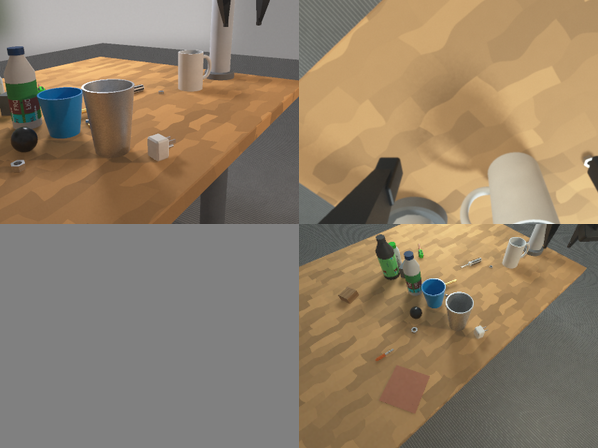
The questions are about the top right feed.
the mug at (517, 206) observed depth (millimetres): 239
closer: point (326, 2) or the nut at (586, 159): nut at (586, 159)
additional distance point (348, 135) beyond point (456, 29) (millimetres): 65
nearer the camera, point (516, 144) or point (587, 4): point (587, 4)
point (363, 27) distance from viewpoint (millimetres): 251
